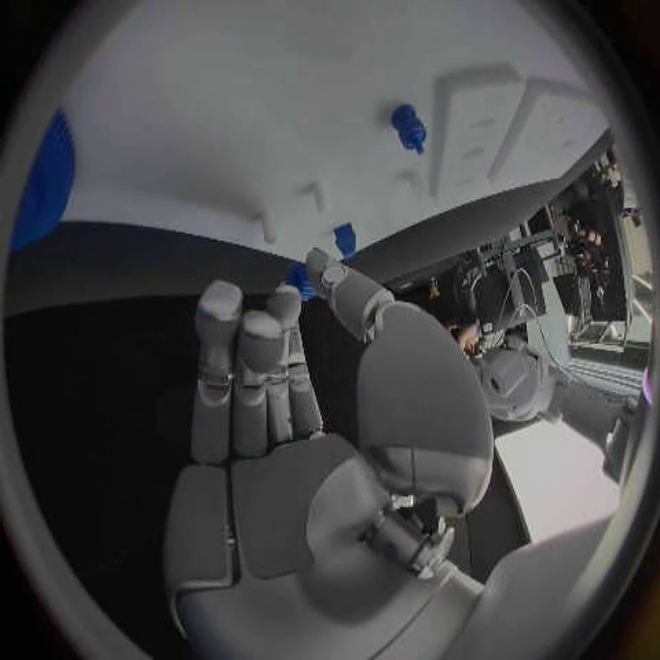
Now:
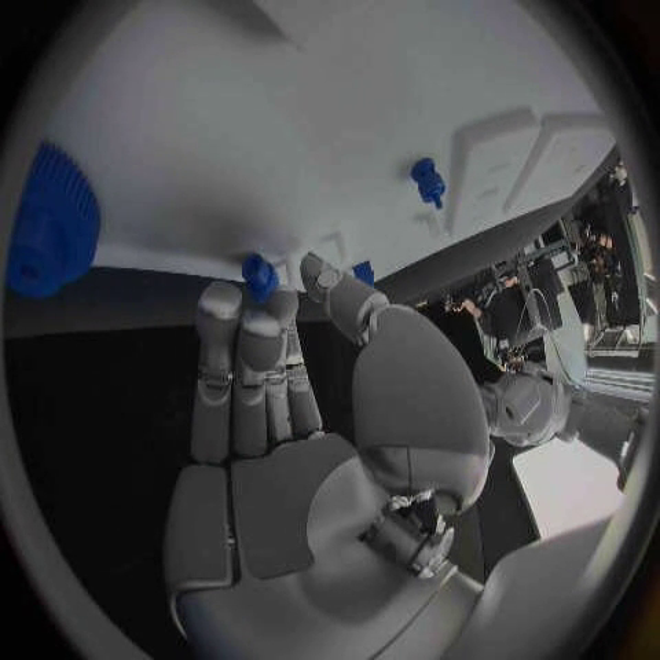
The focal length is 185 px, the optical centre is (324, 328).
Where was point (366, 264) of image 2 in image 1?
[348, 227]
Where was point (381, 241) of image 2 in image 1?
[363, 200]
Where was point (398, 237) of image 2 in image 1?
[380, 197]
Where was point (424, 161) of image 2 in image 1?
[405, 107]
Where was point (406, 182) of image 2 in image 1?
[386, 128]
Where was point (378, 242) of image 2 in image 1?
[360, 202]
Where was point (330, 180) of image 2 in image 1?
[307, 122]
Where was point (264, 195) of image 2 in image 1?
[238, 136]
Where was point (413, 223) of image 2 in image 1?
[395, 182]
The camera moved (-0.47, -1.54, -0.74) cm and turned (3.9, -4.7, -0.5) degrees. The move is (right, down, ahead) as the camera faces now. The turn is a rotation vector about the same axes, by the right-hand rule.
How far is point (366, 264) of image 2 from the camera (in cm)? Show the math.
In image 1: (348, 227)
Lens distortion: too large to triangulate
Estimated depth ≈ 17.9 cm
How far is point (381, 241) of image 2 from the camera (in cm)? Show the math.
In image 1: (363, 200)
Lens distortion: too large to triangulate
Estimated depth ≈ 14.9 cm
